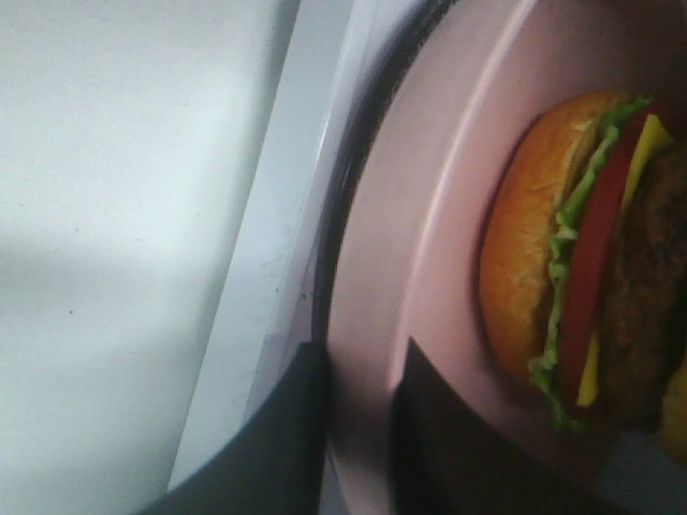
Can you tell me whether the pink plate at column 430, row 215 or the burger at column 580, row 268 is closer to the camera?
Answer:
The pink plate, by the look of it.
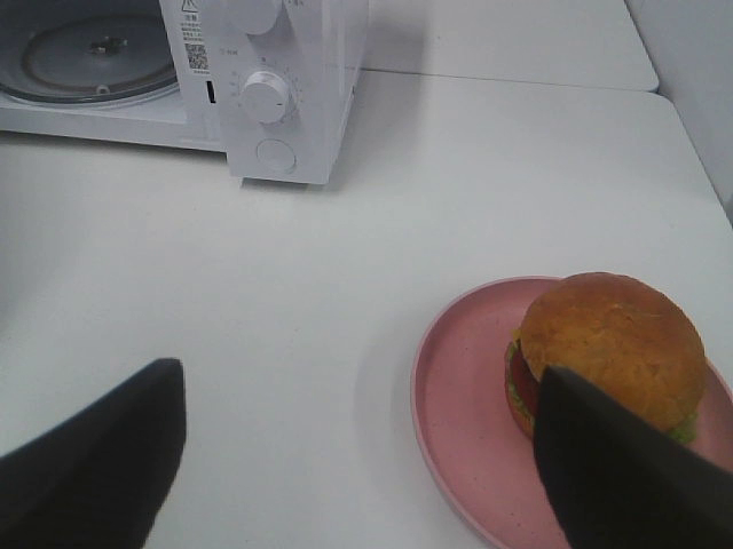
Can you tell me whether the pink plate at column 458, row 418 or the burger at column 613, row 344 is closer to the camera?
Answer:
The burger, by the look of it.
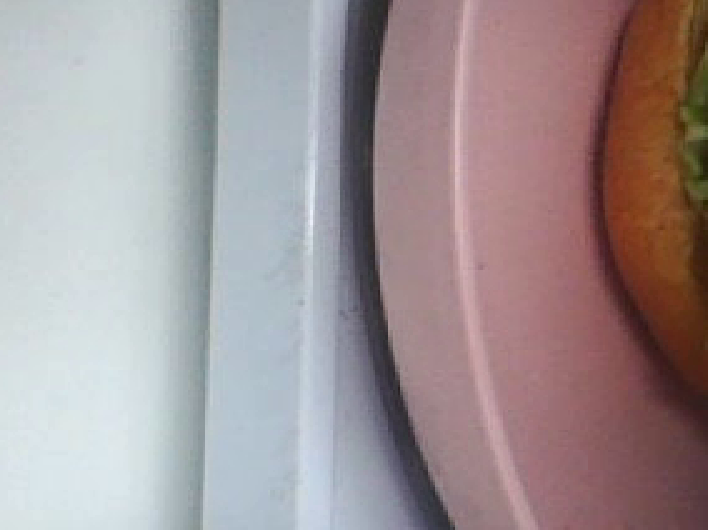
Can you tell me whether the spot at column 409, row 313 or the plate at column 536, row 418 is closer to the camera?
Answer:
The spot at column 409, row 313, by the look of it.
